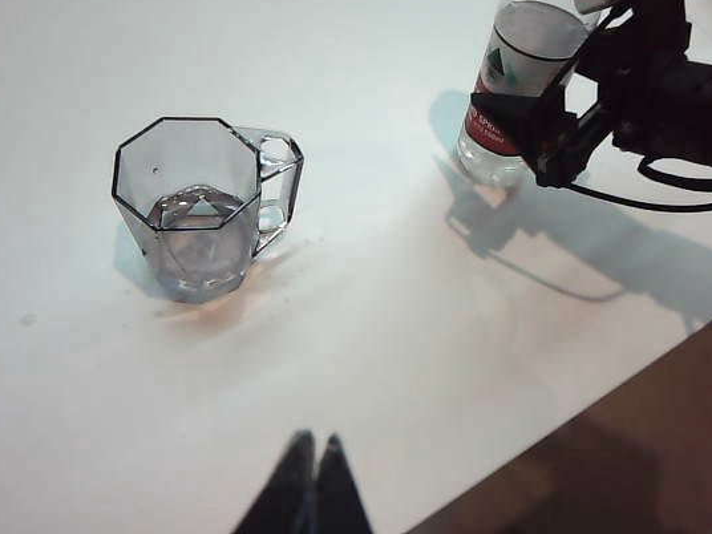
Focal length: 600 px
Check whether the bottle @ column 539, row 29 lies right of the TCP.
yes

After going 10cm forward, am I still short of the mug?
yes

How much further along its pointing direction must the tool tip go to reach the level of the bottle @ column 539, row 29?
32.6cm

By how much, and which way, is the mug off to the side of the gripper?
11.0cm left

